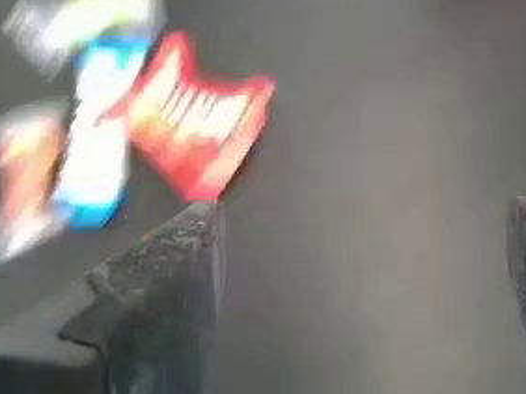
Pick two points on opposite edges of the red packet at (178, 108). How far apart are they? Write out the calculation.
True span ≈ 6.9 cm
Edges: (137, 82), (246, 150)
Span in the image = √((246 - 137)² + (150 - 82)²) = 128 px
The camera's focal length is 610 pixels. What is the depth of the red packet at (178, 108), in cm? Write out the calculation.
Depth = focal length × true span / span in the image = 610 × 6.9 / 128 = 32.9 cm
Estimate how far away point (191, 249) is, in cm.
8.3
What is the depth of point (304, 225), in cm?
30.8
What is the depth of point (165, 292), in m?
0.07
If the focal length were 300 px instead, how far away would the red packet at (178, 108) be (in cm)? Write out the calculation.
Depth = focal length × true span / span in the image = 300 × 6.9 / 128 = 16.2 cm
